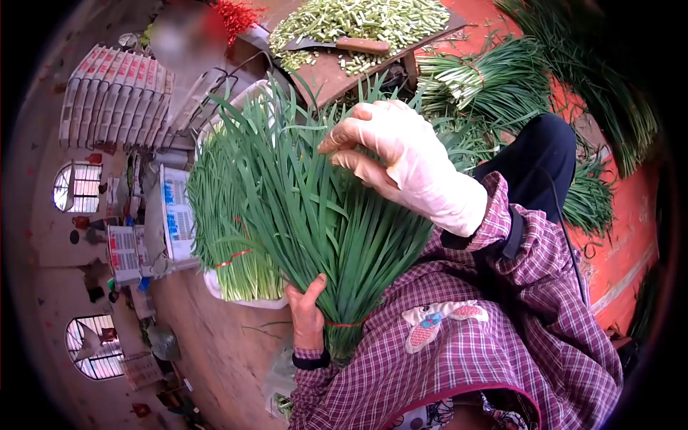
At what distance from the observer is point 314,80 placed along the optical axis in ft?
1.36

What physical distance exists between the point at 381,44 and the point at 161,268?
1439mm

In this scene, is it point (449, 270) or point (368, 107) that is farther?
point (449, 270)

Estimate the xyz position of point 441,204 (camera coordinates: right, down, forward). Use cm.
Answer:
(8.6, -1.0, 17.0)

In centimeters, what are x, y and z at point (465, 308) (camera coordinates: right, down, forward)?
(15.6, 11.1, 21.9)

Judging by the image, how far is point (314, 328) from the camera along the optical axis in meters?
0.33

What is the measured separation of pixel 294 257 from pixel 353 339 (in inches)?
9.15

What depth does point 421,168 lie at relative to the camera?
0.16 metres

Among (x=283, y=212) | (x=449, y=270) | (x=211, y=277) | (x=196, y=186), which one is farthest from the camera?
(x=211, y=277)

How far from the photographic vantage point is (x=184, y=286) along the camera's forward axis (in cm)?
164.0

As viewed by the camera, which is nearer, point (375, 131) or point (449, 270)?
point (375, 131)

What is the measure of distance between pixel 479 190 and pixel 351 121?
5.24 inches

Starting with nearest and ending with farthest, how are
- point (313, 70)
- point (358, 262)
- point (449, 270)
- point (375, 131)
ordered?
point (375, 131)
point (358, 262)
point (449, 270)
point (313, 70)

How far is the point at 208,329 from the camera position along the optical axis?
139.0 cm

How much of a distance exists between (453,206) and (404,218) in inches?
4.64

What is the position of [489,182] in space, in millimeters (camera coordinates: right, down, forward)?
(161, -37, 191)

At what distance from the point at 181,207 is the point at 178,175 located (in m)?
0.24

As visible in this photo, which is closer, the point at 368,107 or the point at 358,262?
the point at 368,107

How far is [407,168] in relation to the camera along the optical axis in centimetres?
16.1

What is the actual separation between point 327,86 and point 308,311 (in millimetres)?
433

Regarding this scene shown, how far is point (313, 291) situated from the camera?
316 millimetres

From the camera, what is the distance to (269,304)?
1.776ft

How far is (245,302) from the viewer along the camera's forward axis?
1.880 feet
